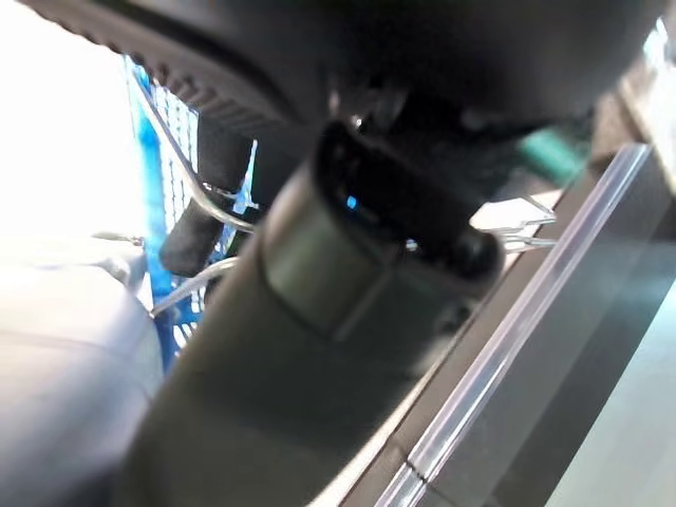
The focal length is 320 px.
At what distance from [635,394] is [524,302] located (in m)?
0.319

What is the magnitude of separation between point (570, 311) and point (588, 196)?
25.4cm

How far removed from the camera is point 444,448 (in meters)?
0.553

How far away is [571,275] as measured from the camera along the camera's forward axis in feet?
2.002

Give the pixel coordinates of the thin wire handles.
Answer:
[200,194]

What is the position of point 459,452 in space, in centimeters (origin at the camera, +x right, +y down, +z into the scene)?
(20.3, 32.5, 55.0)

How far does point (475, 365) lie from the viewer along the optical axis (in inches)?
23.77

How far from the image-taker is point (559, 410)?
62.6 centimetres

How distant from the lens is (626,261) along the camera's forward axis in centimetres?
66.3

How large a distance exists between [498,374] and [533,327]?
11.0 cm

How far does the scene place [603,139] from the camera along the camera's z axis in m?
0.721

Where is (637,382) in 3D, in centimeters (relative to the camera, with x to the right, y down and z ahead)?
(61.9, 24.9, 65.9)

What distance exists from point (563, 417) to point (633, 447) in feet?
0.440

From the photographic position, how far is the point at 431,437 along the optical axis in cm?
57.5

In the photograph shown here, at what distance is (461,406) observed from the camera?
576 millimetres
